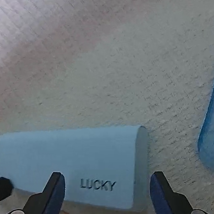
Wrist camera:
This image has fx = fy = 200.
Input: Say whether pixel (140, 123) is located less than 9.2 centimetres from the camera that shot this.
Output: no
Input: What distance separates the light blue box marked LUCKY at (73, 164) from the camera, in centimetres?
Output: 13.6 centimetres
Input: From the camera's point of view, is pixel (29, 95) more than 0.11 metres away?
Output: yes
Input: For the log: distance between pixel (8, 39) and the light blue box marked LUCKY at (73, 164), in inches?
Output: 6.2 inches
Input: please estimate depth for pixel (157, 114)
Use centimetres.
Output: 15.0 centimetres
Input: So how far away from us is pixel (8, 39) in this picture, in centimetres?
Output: 19.5 centimetres
